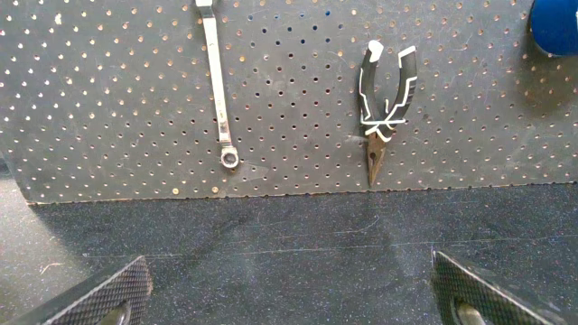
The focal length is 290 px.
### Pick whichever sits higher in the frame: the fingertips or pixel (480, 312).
the fingertips

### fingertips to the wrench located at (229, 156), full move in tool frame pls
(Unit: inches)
left: 3.2 inches, down: 3.1 inches, forward: 9.8 inches

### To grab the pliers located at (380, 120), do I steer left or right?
right

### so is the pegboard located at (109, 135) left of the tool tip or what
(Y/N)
Y

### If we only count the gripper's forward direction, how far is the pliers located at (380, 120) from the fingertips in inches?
9.7 inches

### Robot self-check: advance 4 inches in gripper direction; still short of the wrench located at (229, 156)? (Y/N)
Y

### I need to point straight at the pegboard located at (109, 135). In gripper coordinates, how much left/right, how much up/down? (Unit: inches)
left: 8.8 inches, down: 2.1 inches

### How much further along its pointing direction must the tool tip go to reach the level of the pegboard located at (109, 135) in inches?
9.5 inches

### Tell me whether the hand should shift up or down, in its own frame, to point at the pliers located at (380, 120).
down

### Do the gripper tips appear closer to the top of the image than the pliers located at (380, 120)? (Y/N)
N

